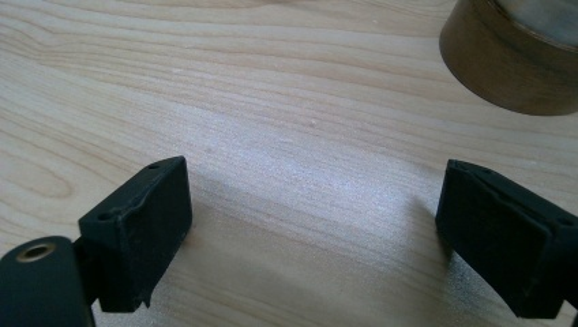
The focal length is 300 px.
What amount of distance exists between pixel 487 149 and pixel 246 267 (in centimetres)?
10.0

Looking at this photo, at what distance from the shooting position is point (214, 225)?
100 mm

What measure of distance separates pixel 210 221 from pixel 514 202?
0.279ft

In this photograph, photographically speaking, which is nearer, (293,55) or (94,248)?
(94,248)

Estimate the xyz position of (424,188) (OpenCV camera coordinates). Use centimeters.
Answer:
(4.9, 0.9, 10.6)

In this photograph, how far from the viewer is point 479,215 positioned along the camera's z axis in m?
0.072

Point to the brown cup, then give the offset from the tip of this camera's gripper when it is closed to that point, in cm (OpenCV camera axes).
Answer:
(511, 61), offset (7.3, -4.4, -0.5)

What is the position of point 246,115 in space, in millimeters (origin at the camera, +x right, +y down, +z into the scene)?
(-17, -19, 120)

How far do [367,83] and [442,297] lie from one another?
8.5 cm

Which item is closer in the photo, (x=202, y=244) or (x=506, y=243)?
(x=506, y=243)

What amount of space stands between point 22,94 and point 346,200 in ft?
0.464

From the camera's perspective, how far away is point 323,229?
0.327ft

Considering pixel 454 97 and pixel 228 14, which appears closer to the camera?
pixel 454 97

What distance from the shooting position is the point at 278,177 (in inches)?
4.25

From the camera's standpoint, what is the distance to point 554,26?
0.306ft

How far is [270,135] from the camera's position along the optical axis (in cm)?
11.6

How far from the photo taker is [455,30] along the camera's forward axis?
12.5cm

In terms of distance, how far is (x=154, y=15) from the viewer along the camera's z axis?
147mm
